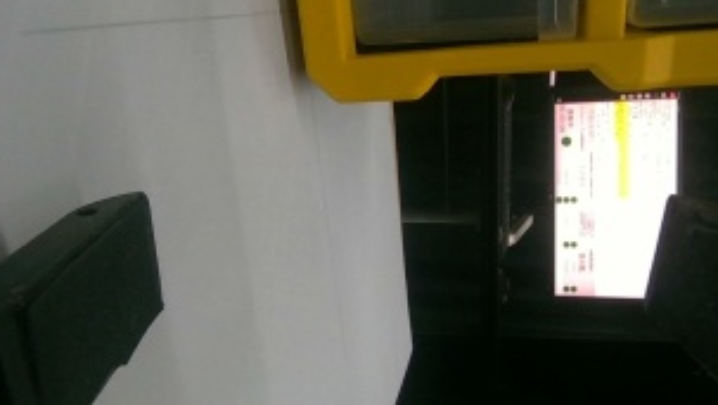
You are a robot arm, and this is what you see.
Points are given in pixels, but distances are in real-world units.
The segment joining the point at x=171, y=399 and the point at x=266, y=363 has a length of 5cm.
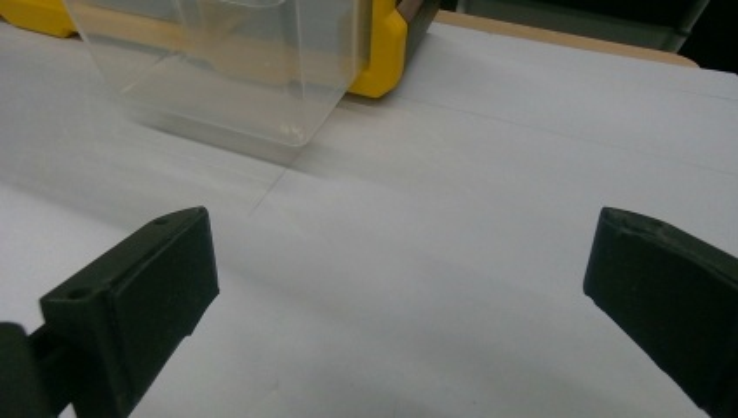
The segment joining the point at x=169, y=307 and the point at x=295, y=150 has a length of 15cm.
